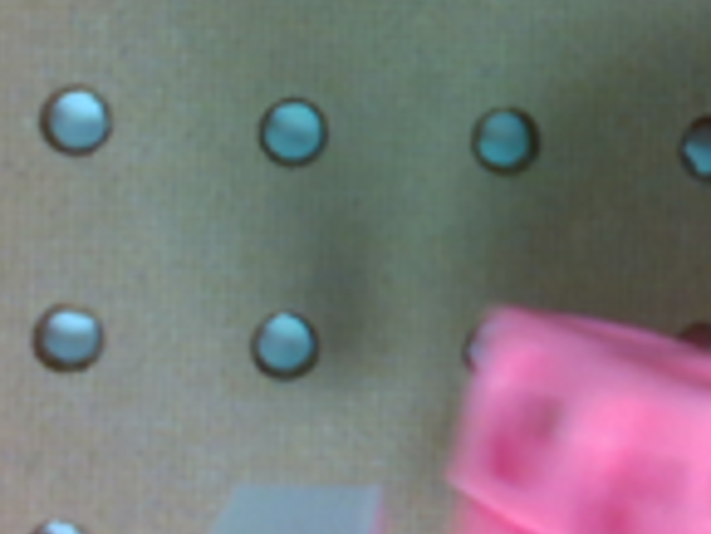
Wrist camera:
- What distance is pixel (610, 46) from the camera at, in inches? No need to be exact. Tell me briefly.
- The distance between the lens and pixel (610, 46) is 7 inches.
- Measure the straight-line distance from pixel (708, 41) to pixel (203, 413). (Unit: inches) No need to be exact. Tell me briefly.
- The 3D distance between pixel (708, 41) and pixel (203, 413) comes to 3 inches.
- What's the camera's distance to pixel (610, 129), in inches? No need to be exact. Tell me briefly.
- The camera is separated from pixel (610, 129) by 7 inches.
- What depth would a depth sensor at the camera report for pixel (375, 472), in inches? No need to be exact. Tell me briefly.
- Pixel (375, 472) is at a depth of 7 inches.
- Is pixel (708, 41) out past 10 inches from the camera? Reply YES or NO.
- NO
